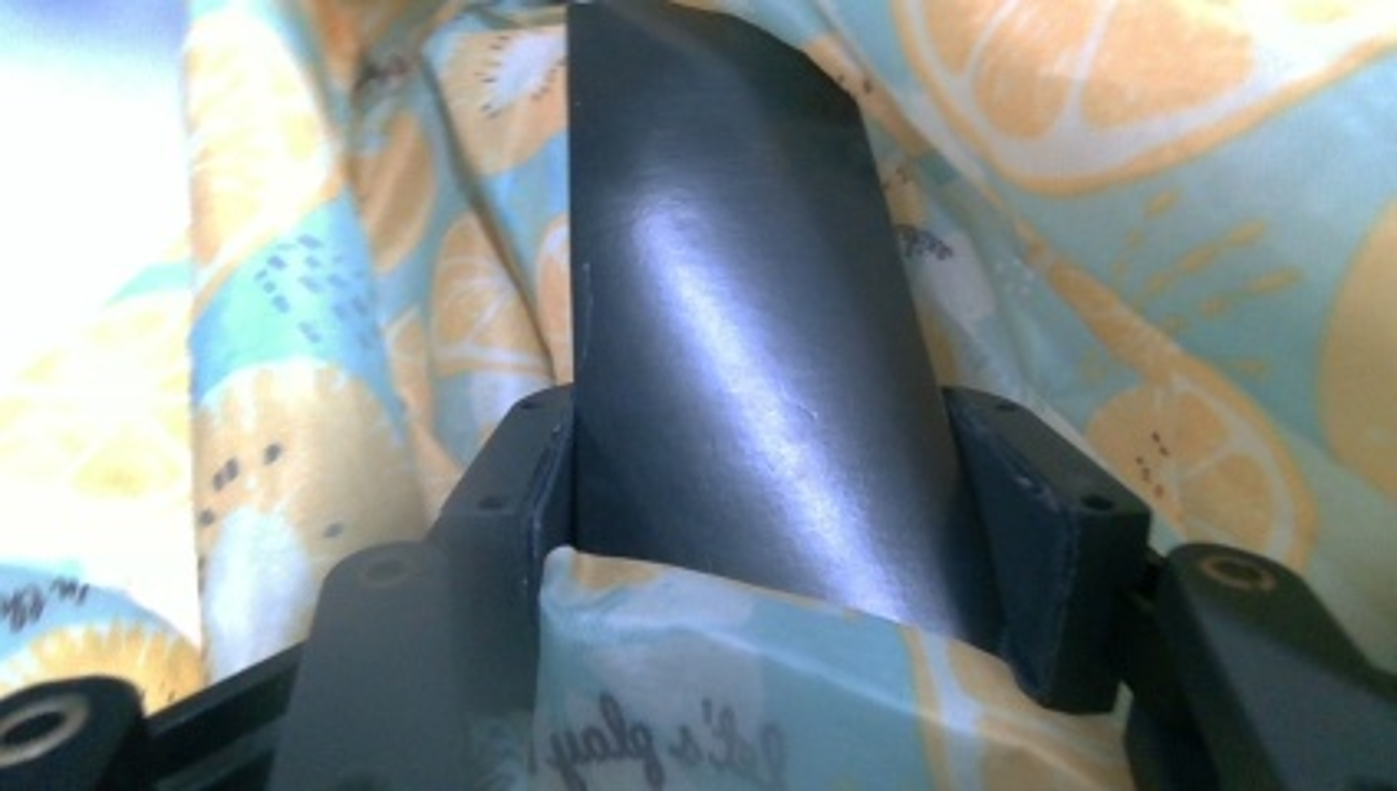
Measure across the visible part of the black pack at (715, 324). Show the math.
Real size ≈ 4.6 cm
Edge pixels: (575, 327), (914, 322)
Apparent size = sqrt((914 - 575)^2 + (327 - 322)^2) = 339 px
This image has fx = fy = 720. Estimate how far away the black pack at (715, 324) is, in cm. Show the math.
Depth = focal length * real size / apparent size = 720 * 4.6 / 339 = 9.8 cm
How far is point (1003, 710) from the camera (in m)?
0.064
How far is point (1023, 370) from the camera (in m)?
0.138
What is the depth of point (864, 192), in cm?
11.0
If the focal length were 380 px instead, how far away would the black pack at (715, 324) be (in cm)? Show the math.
Depth = focal length * real size / apparent size = 380 * 4.6 / 339 = 5.2 cm
